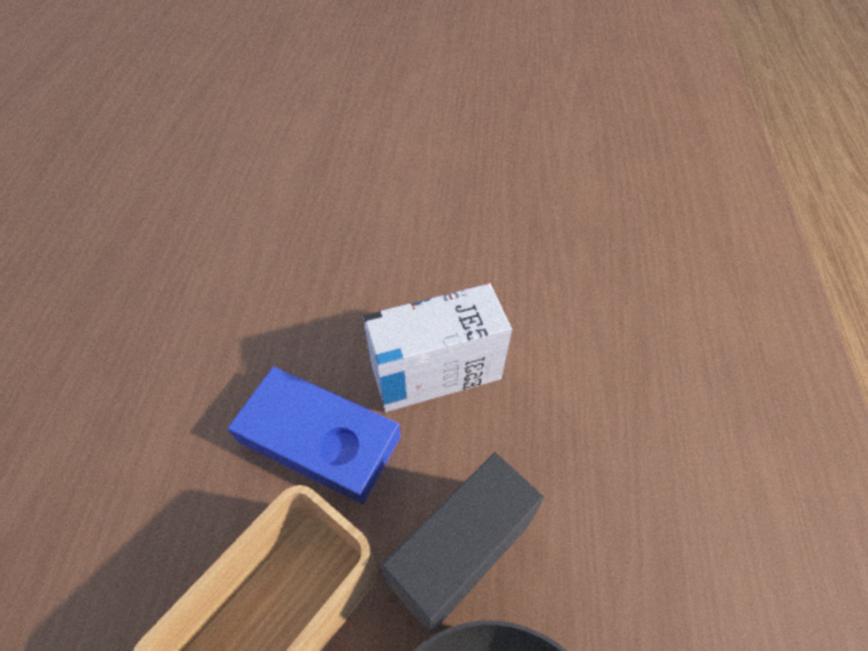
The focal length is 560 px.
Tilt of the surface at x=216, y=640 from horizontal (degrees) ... 0
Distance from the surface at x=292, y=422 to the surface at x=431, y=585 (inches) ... 4
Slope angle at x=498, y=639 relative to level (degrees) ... 63
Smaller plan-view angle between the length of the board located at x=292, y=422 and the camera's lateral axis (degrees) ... 26
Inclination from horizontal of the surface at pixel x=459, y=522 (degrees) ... 0
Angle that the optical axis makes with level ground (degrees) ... 56
